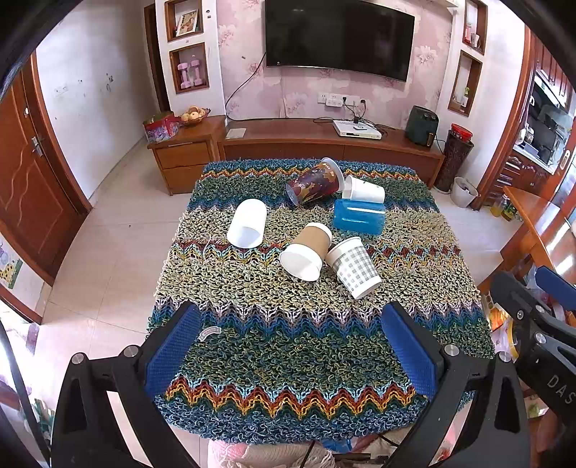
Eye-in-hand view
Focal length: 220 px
The knitted zigzag cloth located at (288, 353) lies at a distance from the wooden TV cabinet located at (324, 144) of about 1338 millimetres.
Measured from the camera, the spot at pixel (218, 224) is 455 millimetres away.
The segment joining the grey checked cup located at (354, 266) and the brown-sleeved cup located at (307, 250) has a length of 76 millimetres.
The depth gap between the plain white cup located at (247, 223) and the farther wooden TV cabinet located at (324, 144) is 961 millimetres.
Measured from the camera, the blue cup located at (359, 216) is 407 millimetres away.
Seen from the camera, the dark patterned cup located at (314, 183) lies further off than the spot at pixel (442, 323) by about 143 millimetres.
The knitted zigzag cloth located at (288, 353) sits 297 millimetres from the camera.
With the brown-sleeved cup located at (307, 250) set to zero depth, the small white cup located at (364, 189) sits at 113 millimetres.
